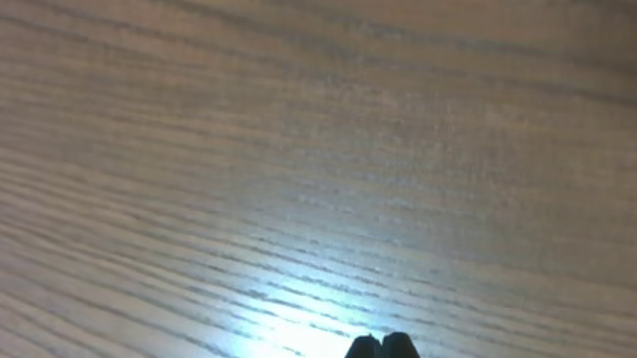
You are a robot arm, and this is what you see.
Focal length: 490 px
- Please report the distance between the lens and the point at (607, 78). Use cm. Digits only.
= 16.3
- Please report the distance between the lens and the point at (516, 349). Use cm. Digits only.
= 18.5
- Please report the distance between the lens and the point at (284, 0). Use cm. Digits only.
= 20.6
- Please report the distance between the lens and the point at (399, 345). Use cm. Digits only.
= 8.5
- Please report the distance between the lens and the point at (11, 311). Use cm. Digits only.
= 28.5
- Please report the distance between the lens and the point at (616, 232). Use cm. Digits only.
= 16.7
